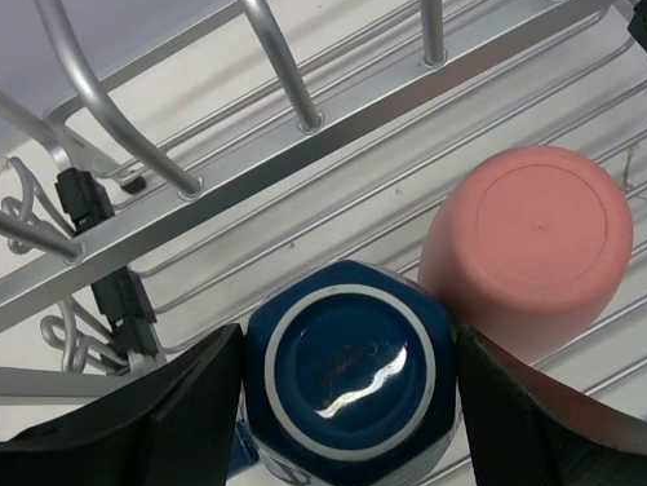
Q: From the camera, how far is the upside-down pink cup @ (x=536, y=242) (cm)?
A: Roughly 14.3 centimeters from the viewpoint.
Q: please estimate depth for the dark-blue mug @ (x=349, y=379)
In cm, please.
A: It's 12.9 centimeters away.
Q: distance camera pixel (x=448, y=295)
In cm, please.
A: Looks like 16.6 centimeters.
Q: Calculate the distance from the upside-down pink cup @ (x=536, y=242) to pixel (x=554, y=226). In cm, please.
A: Best guess: 0.7 centimeters.
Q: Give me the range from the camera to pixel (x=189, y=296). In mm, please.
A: About 327 millimeters.
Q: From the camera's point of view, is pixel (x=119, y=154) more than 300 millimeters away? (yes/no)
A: yes
